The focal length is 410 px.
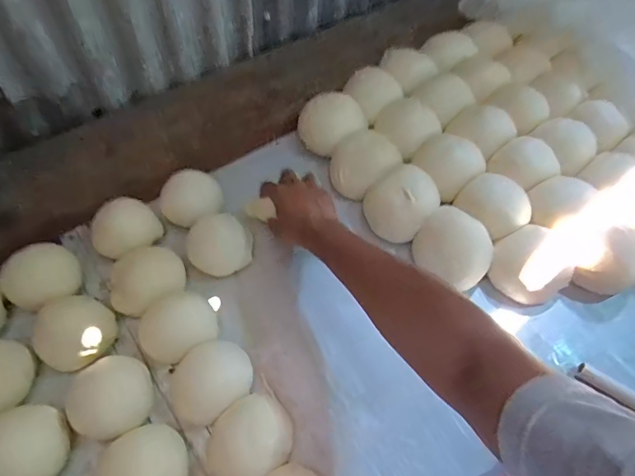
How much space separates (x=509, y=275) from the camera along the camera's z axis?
0.601m

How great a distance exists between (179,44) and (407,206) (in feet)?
1.674

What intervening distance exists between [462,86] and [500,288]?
1.202ft

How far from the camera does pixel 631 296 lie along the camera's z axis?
2.007 feet

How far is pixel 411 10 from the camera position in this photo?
1.103 m

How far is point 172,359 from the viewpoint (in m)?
0.519

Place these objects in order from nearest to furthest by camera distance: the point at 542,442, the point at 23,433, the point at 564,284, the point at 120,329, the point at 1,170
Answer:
the point at 542,442 → the point at 23,433 → the point at 120,329 → the point at 564,284 → the point at 1,170

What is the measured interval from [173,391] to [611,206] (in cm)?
69.7

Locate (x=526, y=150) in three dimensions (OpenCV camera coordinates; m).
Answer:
(0.338, -0.142, 0.665)

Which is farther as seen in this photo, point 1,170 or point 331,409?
point 1,170

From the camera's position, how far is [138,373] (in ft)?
1.609

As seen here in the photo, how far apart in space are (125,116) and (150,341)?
452 millimetres

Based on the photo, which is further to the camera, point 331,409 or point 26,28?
point 26,28

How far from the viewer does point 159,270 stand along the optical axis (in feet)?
1.843

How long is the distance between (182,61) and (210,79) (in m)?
0.061

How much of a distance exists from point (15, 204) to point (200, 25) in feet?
1.435

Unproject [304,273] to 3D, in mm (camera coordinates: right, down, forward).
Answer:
(-19, 51, 604)

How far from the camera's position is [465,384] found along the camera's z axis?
32.2 cm

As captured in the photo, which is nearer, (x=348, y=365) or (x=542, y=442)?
(x=542, y=442)

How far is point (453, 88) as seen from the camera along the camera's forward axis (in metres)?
0.737

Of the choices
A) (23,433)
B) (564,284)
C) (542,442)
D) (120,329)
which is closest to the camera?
(542,442)

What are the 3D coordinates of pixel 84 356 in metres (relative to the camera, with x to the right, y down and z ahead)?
(-0.279, 0.142, 0.492)

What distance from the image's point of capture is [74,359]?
1.609 feet
